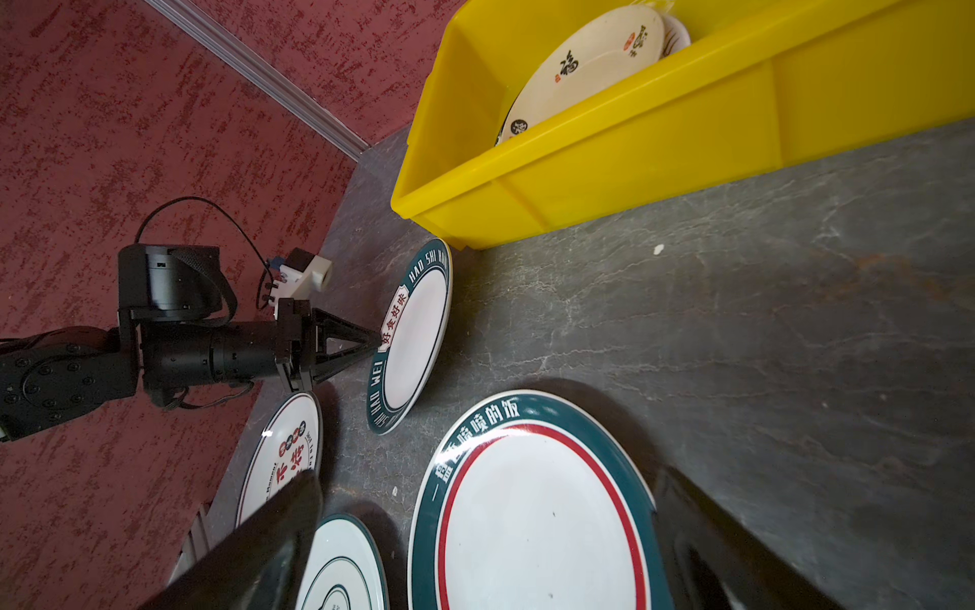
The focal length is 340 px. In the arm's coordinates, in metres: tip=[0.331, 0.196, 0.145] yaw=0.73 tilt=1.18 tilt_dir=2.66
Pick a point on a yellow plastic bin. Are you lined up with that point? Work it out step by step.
Yellow plastic bin: pixel (797, 81)
Going straight down, the gripper lands at: (640, 515)
Offset right in the picture ≈ 0.125 m
Offset up in the picture ≈ 0.149 m
Picture right, in the arm's axes = (cos(yaw), sin(yaw)) = (cos(0.73), sin(0.73)) = (0.745, 0.667)
Picture up, in the arm's axes = (-sin(yaw), cos(yaw)) = (-0.667, 0.745)
Move = offset right · picture right + offset up · picture up = 0.125 · (0.745, 0.667) + 0.149 · (-0.667, 0.745) = (-0.006, 0.194) m
Target = tip + move = (0.331, 0.196) + (-0.006, 0.194) = (0.325, 0.390) m
Distance to move = √((-0.006)² + 0.194²) = 0.194 m
Lined up (within 0.02 m)? 0.194 ≥ 0.02, so no
